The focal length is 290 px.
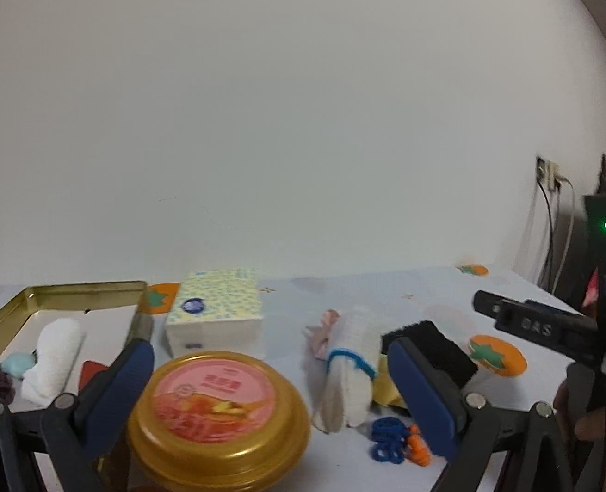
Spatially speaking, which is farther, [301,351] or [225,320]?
[301,351]

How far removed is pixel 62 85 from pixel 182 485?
1.724 ft

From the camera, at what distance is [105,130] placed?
0.321 metres

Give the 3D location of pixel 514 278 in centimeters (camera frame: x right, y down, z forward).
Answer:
(47.7, 6.3, 50.3)

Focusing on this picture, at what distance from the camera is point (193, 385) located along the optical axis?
0.499 feet

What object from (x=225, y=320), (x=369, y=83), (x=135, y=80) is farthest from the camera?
(x=369, y=83)

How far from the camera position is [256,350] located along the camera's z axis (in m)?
0.256

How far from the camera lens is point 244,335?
0.248 metres

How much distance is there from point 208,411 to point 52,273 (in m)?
0.446

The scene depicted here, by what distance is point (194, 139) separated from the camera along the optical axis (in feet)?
1.201

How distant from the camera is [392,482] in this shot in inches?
5.17

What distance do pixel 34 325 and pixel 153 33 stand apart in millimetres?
445

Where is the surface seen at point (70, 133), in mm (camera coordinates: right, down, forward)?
(-350, -183, 303)

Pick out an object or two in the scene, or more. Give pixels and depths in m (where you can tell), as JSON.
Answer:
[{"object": "yellow cloth", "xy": [386, 390], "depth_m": 0.197}, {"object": "red cloth", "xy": [93, 370]}, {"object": "gold rectangular tin", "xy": [23, 300]}, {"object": "pink scrap", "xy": [324, 333]}, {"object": "banded white towel", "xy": [352, 370], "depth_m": 0.203}, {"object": "rolled white cloth", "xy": [56, 356], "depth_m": 0.165}]

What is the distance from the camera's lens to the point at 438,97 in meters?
0.438

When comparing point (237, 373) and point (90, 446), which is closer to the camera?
point (90, 446)

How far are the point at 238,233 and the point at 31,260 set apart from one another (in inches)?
15.51

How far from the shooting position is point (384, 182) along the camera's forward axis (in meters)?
0.461
